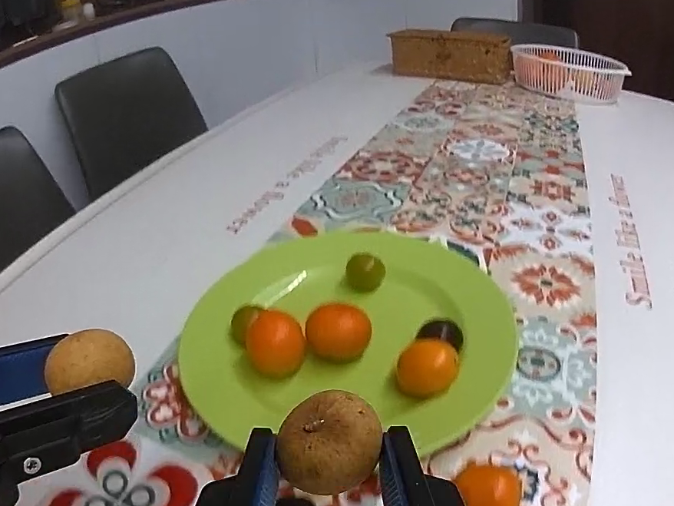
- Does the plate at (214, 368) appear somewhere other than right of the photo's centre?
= yes
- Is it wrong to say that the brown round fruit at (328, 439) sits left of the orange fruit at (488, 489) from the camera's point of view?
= no
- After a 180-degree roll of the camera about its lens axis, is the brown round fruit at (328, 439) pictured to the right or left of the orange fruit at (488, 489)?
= right
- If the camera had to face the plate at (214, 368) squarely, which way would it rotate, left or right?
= left
